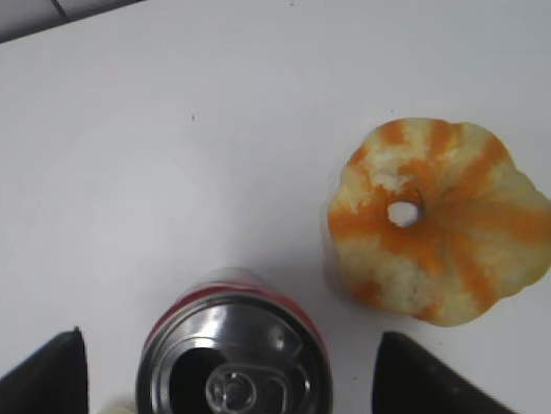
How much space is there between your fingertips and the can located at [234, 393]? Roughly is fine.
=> That's about 2 cm.
